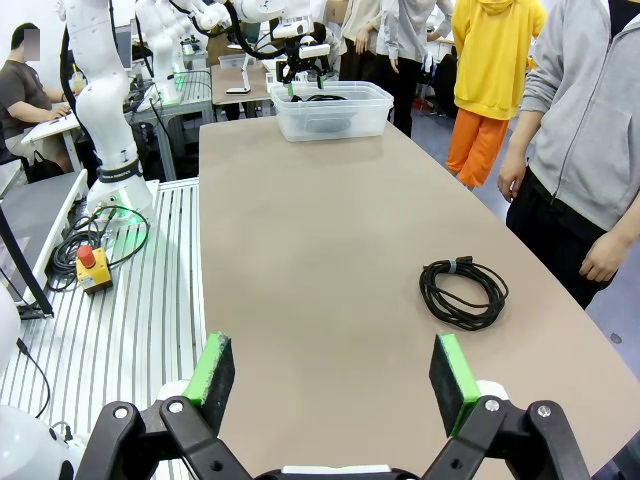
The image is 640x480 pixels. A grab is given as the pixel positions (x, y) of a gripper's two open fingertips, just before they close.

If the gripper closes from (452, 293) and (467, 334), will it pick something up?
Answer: Yes

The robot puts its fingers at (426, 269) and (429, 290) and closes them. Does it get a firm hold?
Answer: No

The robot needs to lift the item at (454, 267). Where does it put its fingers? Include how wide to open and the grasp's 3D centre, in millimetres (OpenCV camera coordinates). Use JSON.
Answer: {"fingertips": [[477, 300], [507, 312]], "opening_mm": 52, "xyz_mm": [261, 90, 511]}

